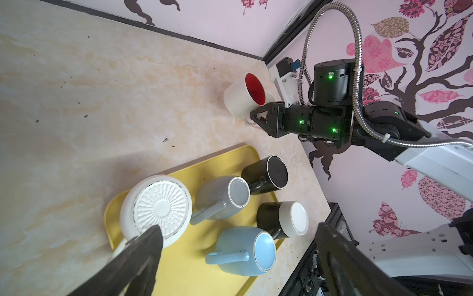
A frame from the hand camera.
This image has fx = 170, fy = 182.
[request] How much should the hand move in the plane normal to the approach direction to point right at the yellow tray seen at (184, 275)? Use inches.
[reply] Move 3.7 inches to the left and 9.5 inches down.
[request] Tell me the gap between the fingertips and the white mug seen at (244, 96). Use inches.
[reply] 12.6 inches in a straight line.
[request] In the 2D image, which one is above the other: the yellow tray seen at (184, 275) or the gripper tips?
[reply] In the 2D image, the gripper tips are above the yellow tray seen at (184, 275).
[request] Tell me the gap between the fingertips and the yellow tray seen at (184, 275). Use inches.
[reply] 10.9 inches in a straight line.
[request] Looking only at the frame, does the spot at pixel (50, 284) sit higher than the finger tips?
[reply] No.
